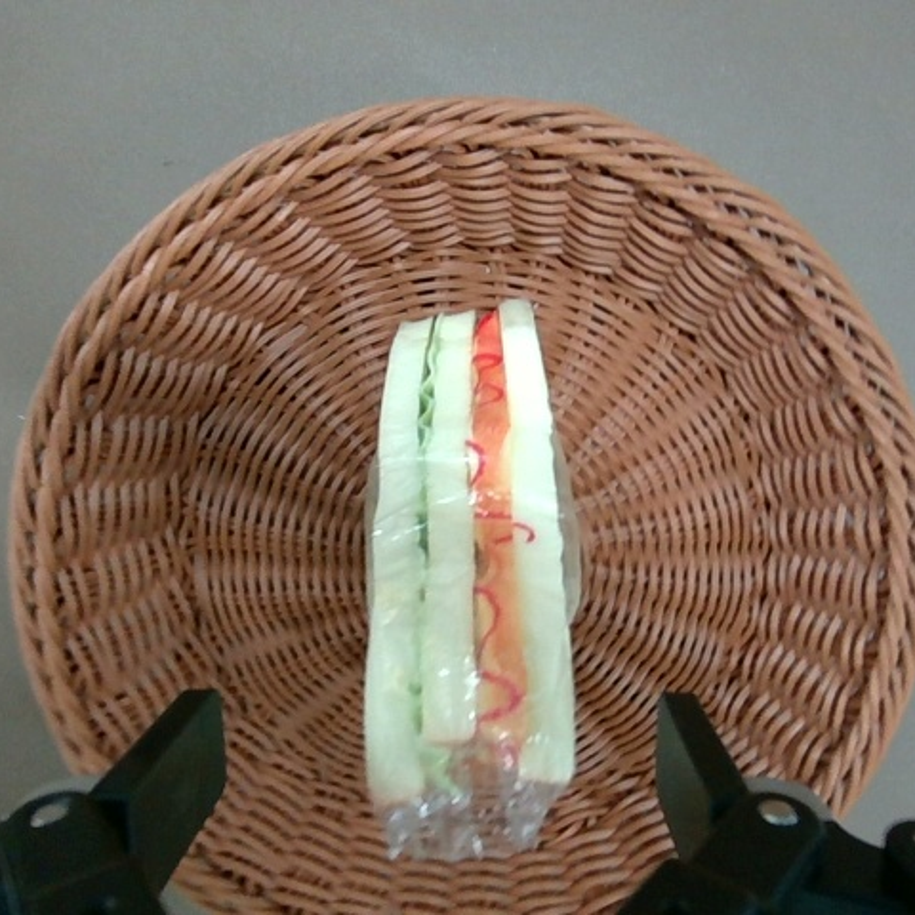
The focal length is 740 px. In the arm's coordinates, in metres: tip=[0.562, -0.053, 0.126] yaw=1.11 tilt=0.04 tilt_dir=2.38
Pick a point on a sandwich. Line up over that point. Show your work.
Sandwich: pixel (464, 591)
Going straight down, the gripper lands at: (446, 698)
Offset right in the image ≈ 0.004 m
Offset up in the image ≈ 0.020 m
Image right, in the arm's axes = (cos(yaw), sin(yaw)) = (cos(1.11), sin(1.11)) = (0.445, 0.896)
Image up, in the arm's axes = (-sin(yaw), cos(yaw)) = (-0.896, 0.445)
Move = offset right × image right + offset up × image up = 0.004 × (0.445, 0.896) + 0.020 × (-0.896, 0.445) = (-0.016, 0.012) m
New position = tip + move = (0.562, -0.053) + (-0.016, 0.012) = (0.546, -0.041) m
Distance to move = √((-0.016)² + 0.012²) = 0.02000 m
Lined up to begin with (within 0.02 m)? 0.02000 ≥ 0.02, so no
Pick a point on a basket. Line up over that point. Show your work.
Basket: pixel (780, 437)
Going straight down, the gripper lands at: (446, 698)
Offset right in the image ≈ 0.113 m
Offset up in the image ≈ 0.049 m
Image right, in the arm's axes = (cos(yaw), sin(yaw)) = (cos(1.11), sin(1.11)) = (0.445, 0.896)
Image up, in the arm's axes = (-sin(yaw), cos(yaw)) = (-0.896, 0.445)
Move = offset right × image right + offset up × image up = 0.113 × (0.445, 0.896) + 0.049 × (-0.896, 0.445) = (0.006, 0.123) m
New position = tip + move = (0.562, -0.053) + (0.006, 0.123) = (0.568, 0.070) m
Distance to move = √(0.006² + 0.123²) = 0.123 m
Lined up to begin with (within 0.02 m)? 0.123 ≥ 0.02, so no
